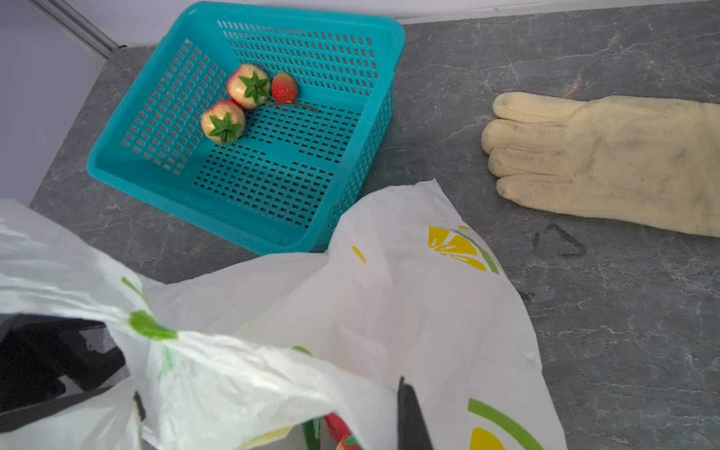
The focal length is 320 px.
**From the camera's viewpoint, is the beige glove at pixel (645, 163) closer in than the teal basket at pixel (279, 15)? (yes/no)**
yes

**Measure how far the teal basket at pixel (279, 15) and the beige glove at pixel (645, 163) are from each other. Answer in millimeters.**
437 millimeters

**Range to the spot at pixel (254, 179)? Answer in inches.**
18.3 inches

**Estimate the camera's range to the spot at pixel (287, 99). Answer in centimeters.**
47.2 centimeters

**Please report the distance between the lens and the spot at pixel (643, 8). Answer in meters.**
0.345 meters

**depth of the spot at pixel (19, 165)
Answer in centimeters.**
63.6 centimeters

